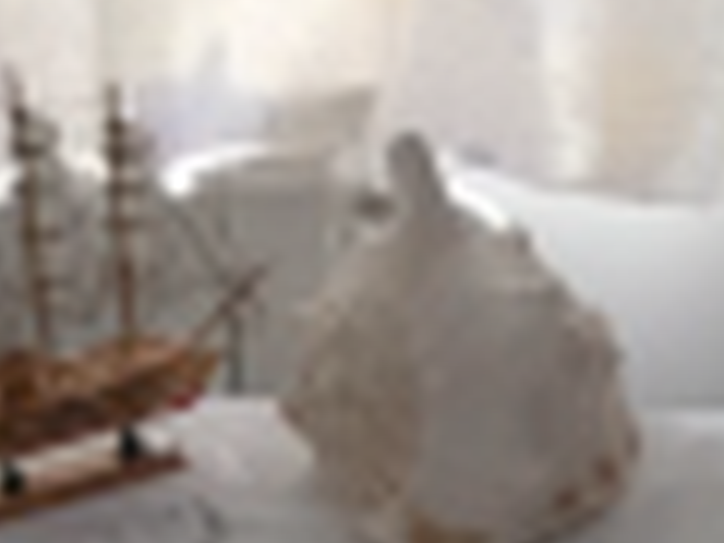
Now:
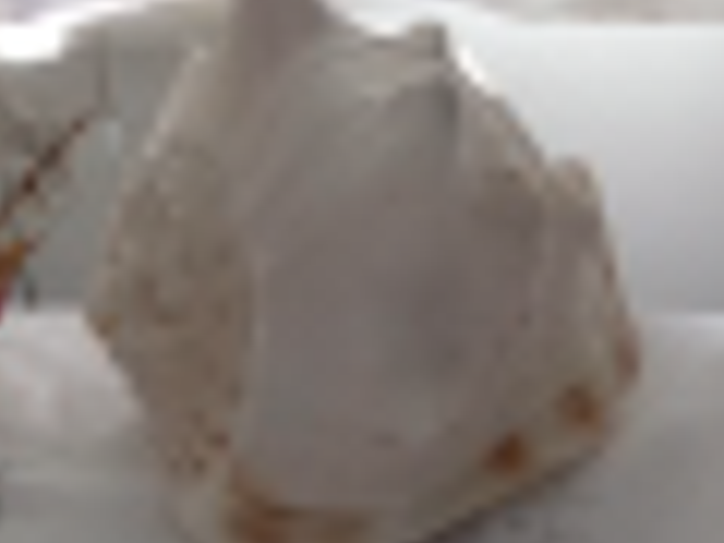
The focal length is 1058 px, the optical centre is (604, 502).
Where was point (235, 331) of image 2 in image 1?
[412, 420]
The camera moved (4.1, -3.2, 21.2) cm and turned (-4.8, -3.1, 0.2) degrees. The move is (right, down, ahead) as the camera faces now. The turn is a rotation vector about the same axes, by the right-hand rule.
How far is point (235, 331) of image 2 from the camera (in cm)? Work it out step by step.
In image 1: (412, 420)
Lens distortion: too large to triangulate
Estimated depth: about 28.9 cm
